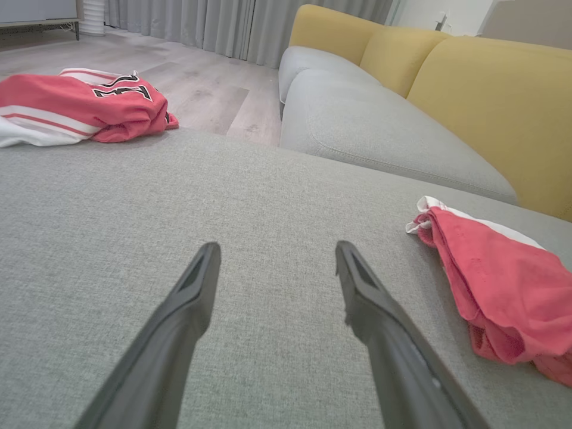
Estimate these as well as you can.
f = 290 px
If I'm looking through this camera, how far away is the garment at (521, 298)? [metres]
=> The estimated depth of the garment at (521, 298) from the camera is 0.200 meters.
Along the viewing direction, how far away is the spot at (522, 311)? [metres]
=> The z-distance from the camera to the spot at (522, 311) is 0.188 meters.
Which is more close to camera, the spot at (345, 81) or the spot at (8, 213)?
=> Looking at the spot at (345, 81) and the spot at (8, 213), the camera sits closer to the spot at (8, 213).
closest to cam between the spot at (429, 152) and the spot at (382, 78)?
=> Of the spot at (382, 78) and the spot at (429, 152), the one nearer the lens is the spot at (429, 152).
In this picture, how far from the camera is the spot at (471, 201)? [metres]
=> The spot at (471, 201) has a depth from the camera of 0.447 meters.
What's the camera's distance to the spot at (564, 44)? [metres]
=> The distance from the camera to the spot at (564, 44) comes out to 1.091 meters.
